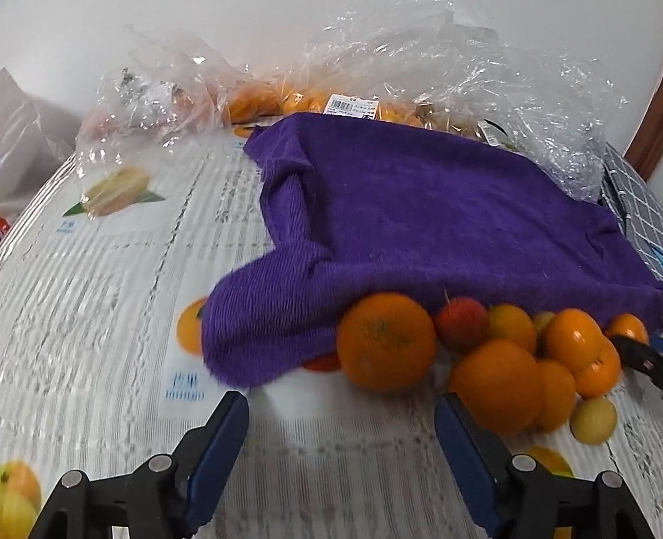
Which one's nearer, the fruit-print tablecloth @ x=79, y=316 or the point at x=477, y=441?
The point at x=477, y=441 sits closer.
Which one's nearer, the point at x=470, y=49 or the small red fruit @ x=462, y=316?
The small red fruit @ x=462, y=316 sits closer.
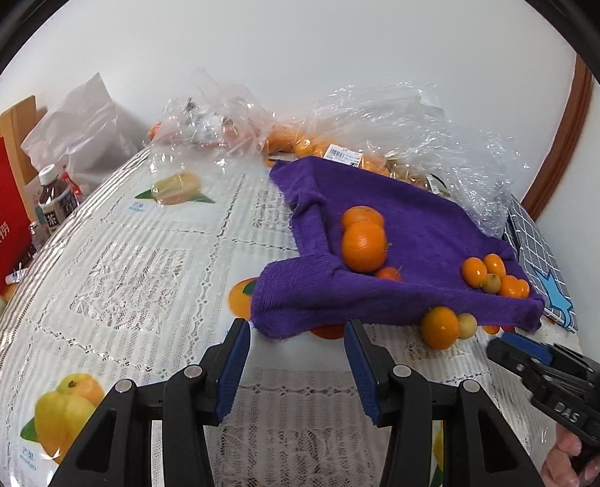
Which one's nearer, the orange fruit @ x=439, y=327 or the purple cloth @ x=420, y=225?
The orange fruit sits closer.
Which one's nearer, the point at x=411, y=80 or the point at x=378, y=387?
The point at x=378, y=387 sits closer.
